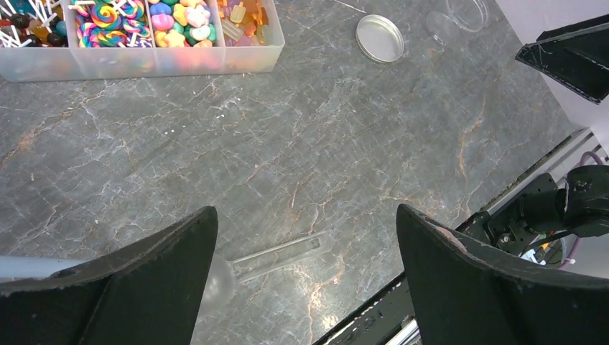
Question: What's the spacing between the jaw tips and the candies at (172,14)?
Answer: 32.8 centimeters.

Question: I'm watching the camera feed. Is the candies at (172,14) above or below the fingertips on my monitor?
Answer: Above.

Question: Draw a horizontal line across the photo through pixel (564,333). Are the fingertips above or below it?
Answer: Above.

